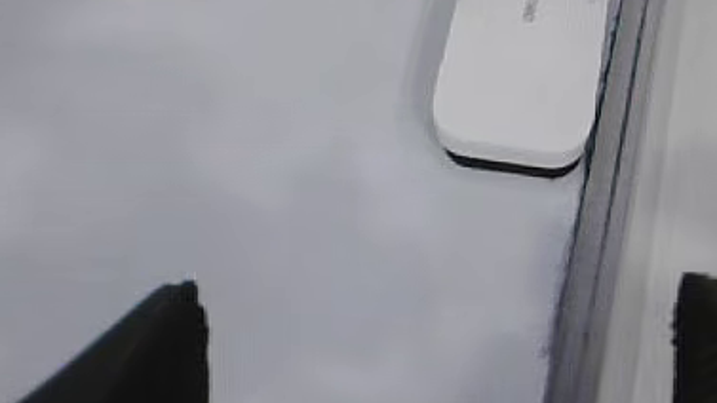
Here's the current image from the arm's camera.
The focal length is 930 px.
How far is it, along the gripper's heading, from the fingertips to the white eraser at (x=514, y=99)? Approx. 9.5 inches
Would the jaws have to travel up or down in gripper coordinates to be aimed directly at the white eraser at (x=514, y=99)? Down
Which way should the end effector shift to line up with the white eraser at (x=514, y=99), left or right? Right
